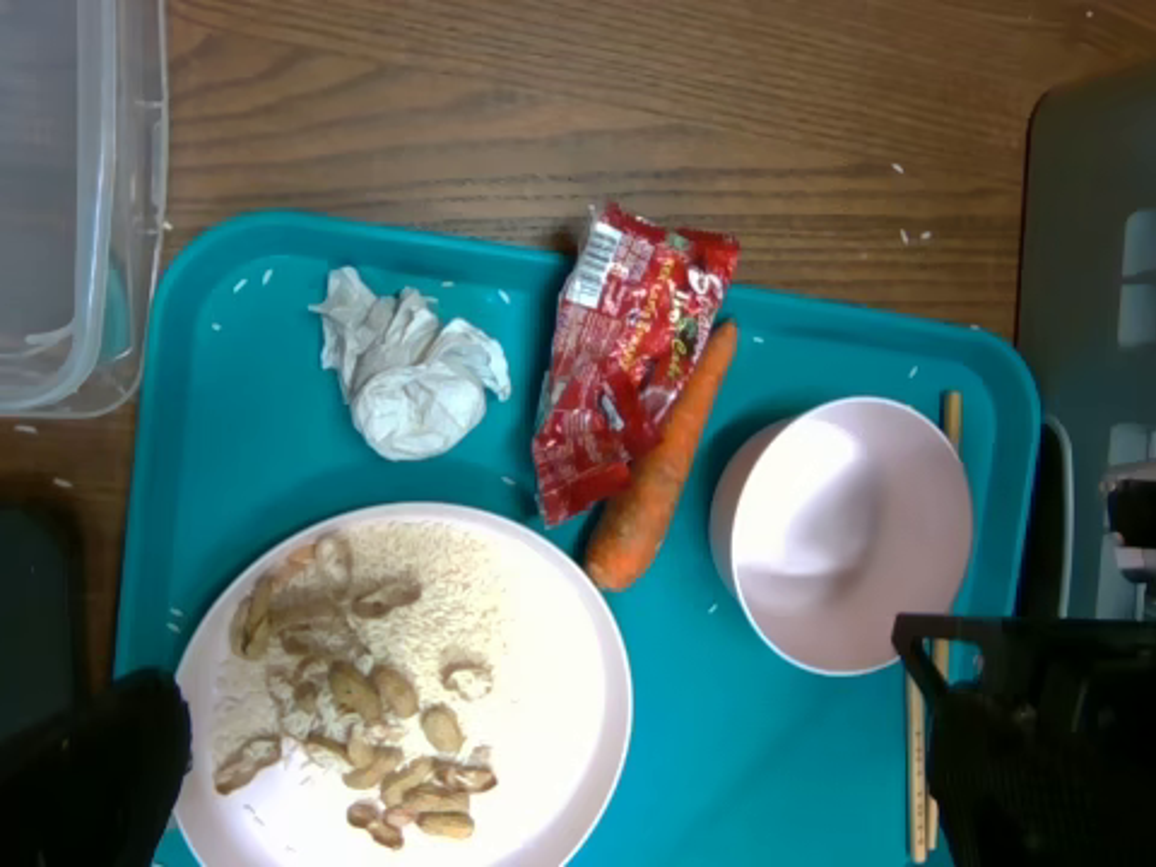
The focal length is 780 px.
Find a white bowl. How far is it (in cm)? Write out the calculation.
Pixel: (839, 516)
Edge pixels: (740, 601), (959, 462)
Apparent size = √((959 - 740)² + (601 - 462)²) = 259 px
Real size ≈ 11.8 cm
Distance = focal length · real size / apparent size = 780 · 11.8 / 259 = 35.5 cm
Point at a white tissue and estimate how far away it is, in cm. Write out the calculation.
Pixel: (417, 369)
Edge pixels: (320, 319), (477, 423)
Apparent size = √((477 - 320)² + (423 - 319)²) = 188 px
Real size ≈ 7.4 cm
Distance = focal length · real size / apparent size = 780 · 7.4 / 188 = 30.7 cm
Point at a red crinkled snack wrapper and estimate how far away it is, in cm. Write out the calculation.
Pixel: (646, 285)
Edge pixels: (553, 523), (668, 229)
Apparent size = √((668 - 553)² + (523 - 229)²) = 316 px
Real size ≈ 12.6 cm
Distance = focal length · real size / apparent size = 780 · 12.6 / 316 = 31.1 cm
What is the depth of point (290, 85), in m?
0.309
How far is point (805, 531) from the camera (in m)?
0.376
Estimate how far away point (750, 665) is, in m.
0.377
